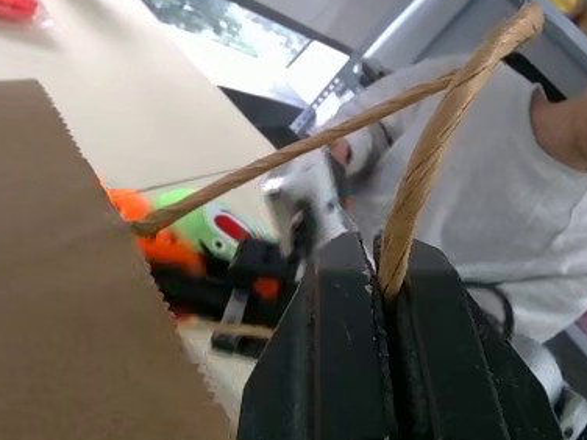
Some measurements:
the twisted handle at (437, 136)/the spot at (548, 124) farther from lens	the spot at (548, 124)
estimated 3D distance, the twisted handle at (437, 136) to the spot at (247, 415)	0.042 m
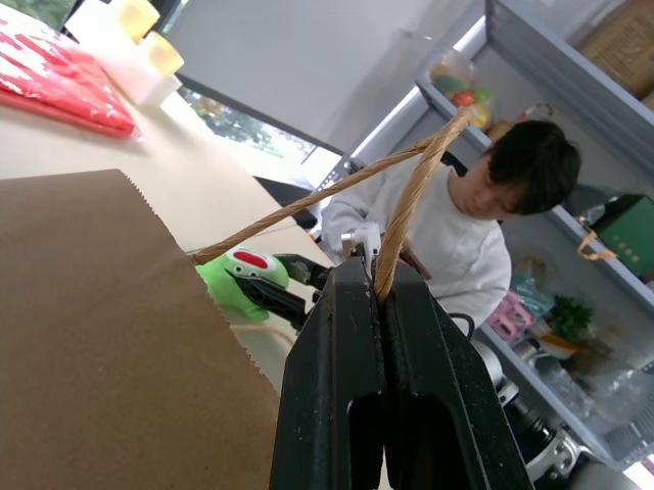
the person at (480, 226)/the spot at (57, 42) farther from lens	the person at (480, 226)
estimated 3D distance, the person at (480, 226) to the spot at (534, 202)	0.132 m
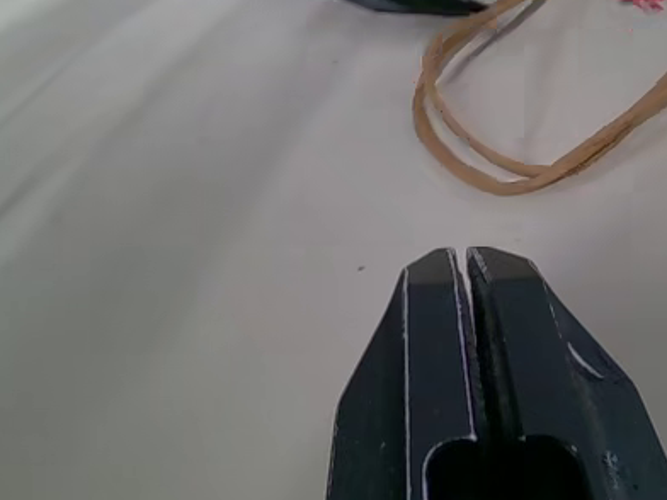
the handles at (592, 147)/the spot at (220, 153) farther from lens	the spot at (220, 153)
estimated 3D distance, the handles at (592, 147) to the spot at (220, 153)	0.121 m
